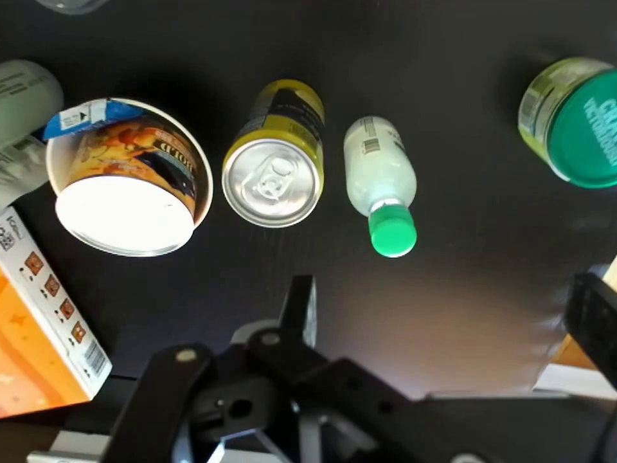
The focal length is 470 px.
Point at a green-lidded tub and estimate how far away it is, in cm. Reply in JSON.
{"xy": [590, 123], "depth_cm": 33.2}
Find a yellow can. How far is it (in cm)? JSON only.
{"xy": [273, 171], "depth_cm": 26.5}
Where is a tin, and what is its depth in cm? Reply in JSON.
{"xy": [135, 173], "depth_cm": 30.4}
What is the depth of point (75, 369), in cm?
45.2
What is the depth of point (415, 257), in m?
0.471
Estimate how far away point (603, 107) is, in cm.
32.7
